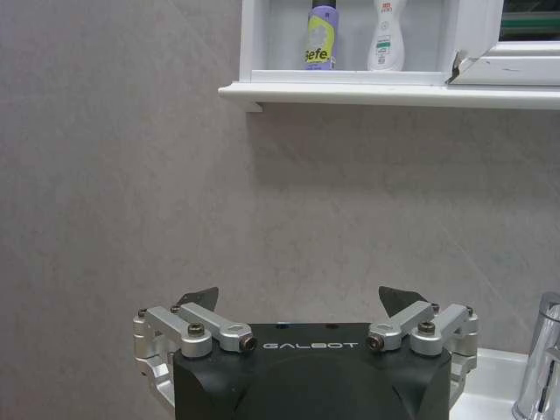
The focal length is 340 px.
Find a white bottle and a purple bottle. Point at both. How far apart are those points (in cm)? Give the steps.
White bottle: pixel (386, 57), depth ~ 44.2 cm
Purple bottle: pixel (321, 26), depth ~ 45.6 cm
Difference in the image plane ~ 9.6 cm
Depth difference = 45.6 - 44.2 = 1.4 cm
Distance = sqrt(difference in the image plane**2 + depth difference**2) = sqrt(9.6**2 + 1.4**2) = 9.7 cm
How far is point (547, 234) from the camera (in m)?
0.51
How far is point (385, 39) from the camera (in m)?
0.44
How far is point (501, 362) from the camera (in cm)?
51.4
